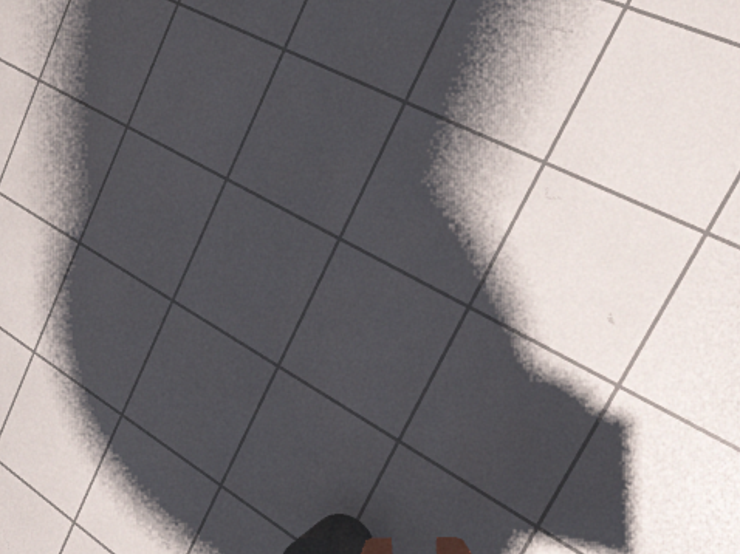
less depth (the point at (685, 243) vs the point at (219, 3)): point at (685, 243)
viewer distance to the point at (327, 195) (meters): 0.154
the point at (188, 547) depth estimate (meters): 0.163
